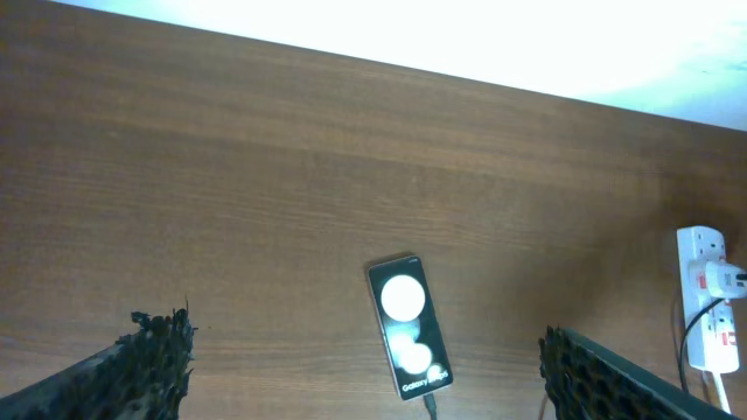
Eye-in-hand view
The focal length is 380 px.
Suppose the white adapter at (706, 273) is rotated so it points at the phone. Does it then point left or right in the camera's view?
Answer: Left.
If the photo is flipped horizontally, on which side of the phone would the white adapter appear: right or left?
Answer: Left.
